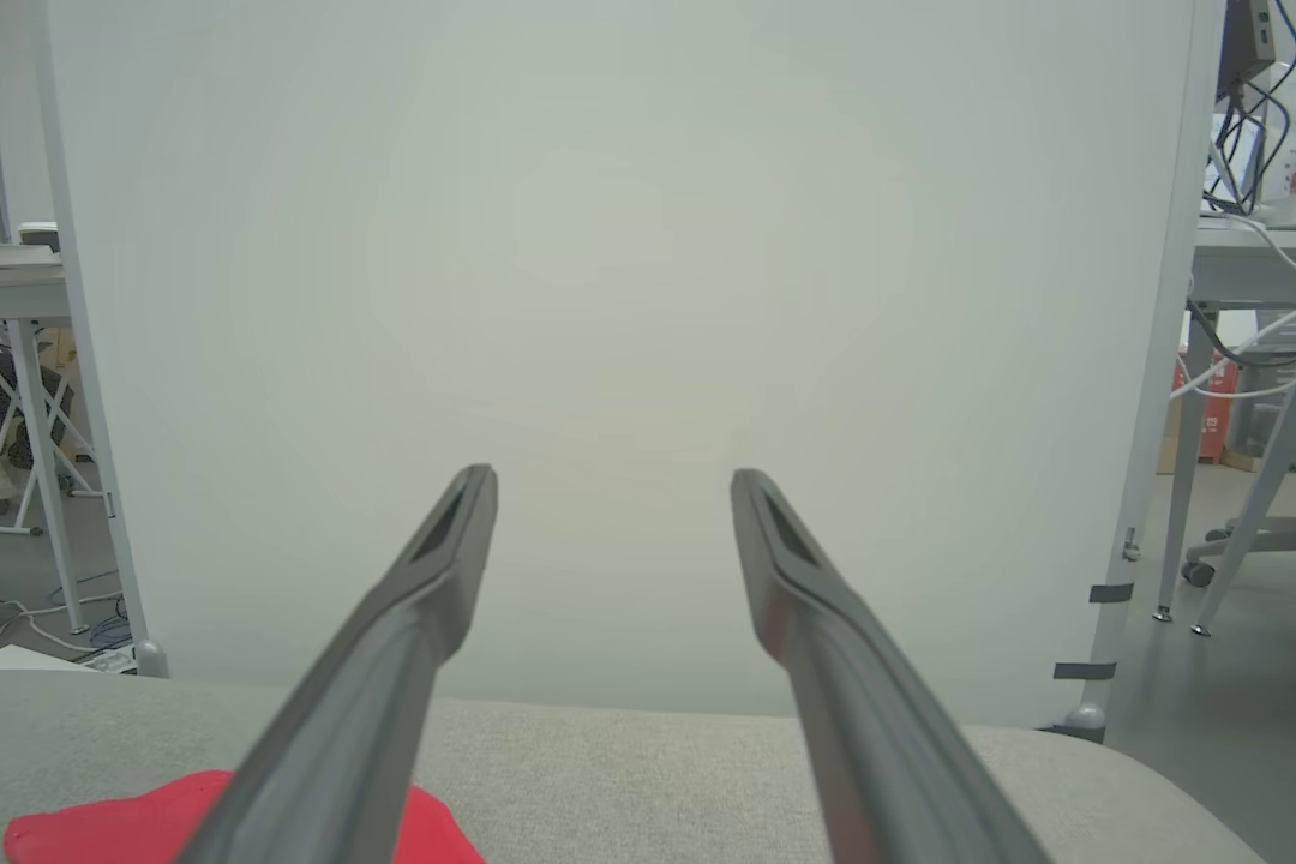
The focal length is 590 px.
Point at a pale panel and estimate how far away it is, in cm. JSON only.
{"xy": [609, 301], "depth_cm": 62.2}
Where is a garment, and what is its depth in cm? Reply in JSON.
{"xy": [106, 828], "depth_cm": 32.7}
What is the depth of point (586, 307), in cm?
62.6
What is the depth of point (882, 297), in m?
0.586
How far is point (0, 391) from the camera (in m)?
2.040
